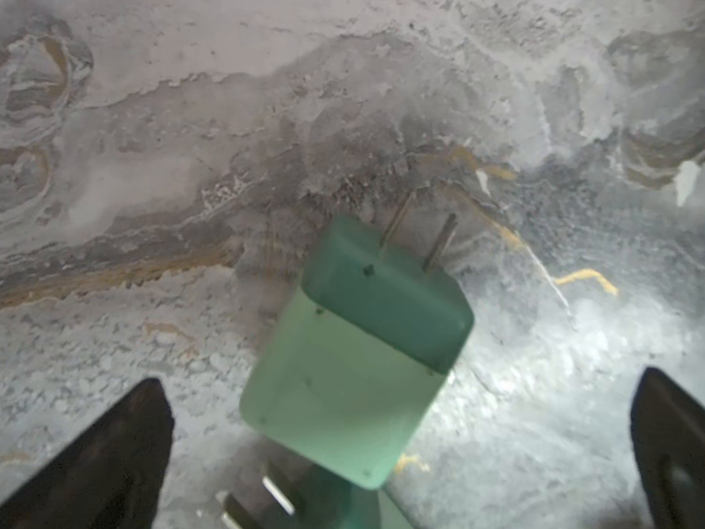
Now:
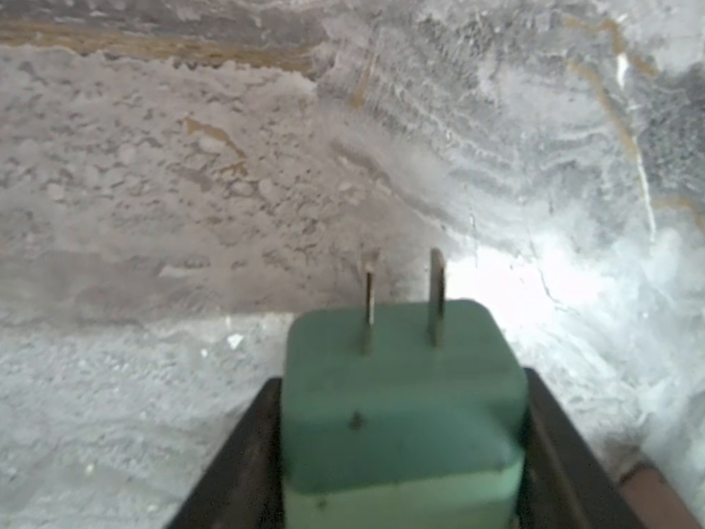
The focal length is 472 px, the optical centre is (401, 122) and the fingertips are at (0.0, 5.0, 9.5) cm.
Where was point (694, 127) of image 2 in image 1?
[570, 207]
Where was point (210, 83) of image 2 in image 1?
[155, 292]
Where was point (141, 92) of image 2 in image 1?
[107, 313]
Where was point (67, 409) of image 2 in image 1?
out of view
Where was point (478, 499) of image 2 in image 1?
out of view
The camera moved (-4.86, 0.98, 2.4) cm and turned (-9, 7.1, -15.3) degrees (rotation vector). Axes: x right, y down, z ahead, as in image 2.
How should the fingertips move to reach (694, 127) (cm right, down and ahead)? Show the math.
Same point in image 1: (570, 207)
Lens distortion: small
Corrected for the turn = (570, 207) rotated by (9, -7.1, 15.3) degrees = (487, 163)
Disparity in x = 487 - 694 = -207 px
Pixels from centre = 487 - 401 = 86 px
Depth = (focal length * move right - pixels from centre * move ahead) / disparity = (472 * (-4.86) - 86 * 2.4) / (-207) = (-2293.92 - 206.4) / (-207) = -2500.32 / (-207) = 12.1 cm
Right of the camera = (x - centre x) * depth / focal length = (694 - 401) * 12.1 / 472 = 7.5 cm
Down from the camera = (y - centre y) * depth / focal length = (127 - 122) * 12.1 / 472 = 0.1 cm
From the fingertips = (right, down, depth) - fingertips = (7.5, 0.1, 12.1) - (0.0, 5.0, 9.5) = (7.5, -4.9, 2.6) cm
Between the fingers? no
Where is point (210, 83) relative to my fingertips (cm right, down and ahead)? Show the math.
Same point in image 1: (155, 292)
Lens distortion: small
Corrected for the turn = (155, 292) rotated by (9, -7.1, 15.3) degrees = (56, 142)
Disparity in x = 56 - 210 = -154 px
Pixels from centre = 56 - 401 = -345 px
Depth = (focal length * move right - pixels from centre * move ahead) / disparity = (472 * (-4.86) - (-345) * 2.4) / (-154) = (-2293.92 - (-828)) / (-154) = -1465.92 / (-154) = 9.5 cm
Right of the camera = (x - centre x) * depth / focal length = (210 - 401) * 9.5 / 472 = -3.8 cm
Down from the camera = (y - centre y) * depth / focal length = (83 - 122) * 9.5 / 472 = -0.8 cm
From the fingertips = (right, down, depth) - fingertips = (-3.8, -0.8, 9.5) - (0.0, 5.0, 9.5) = (-3.8, -5.8, 0.0) cm
Between the fingers? no
